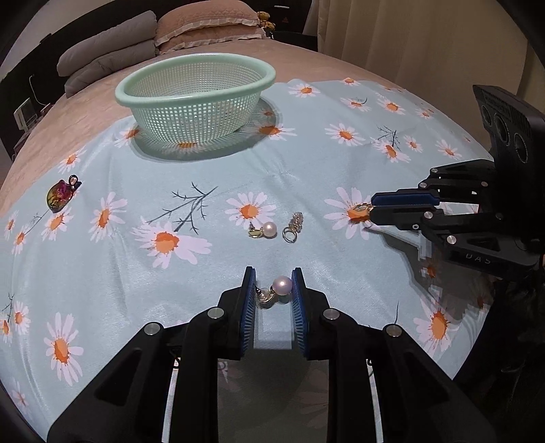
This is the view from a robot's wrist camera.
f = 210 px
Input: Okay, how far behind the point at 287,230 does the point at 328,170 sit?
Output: 1.8 in.
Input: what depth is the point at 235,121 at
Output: 8.5 in.
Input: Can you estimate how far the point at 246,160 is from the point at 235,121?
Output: 2.1 in.
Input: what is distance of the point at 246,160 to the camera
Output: 8.3 in.
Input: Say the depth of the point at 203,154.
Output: 8.3 in.
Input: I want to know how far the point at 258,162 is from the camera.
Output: 8.3 in.
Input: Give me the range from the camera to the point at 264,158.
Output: 8.5 in.
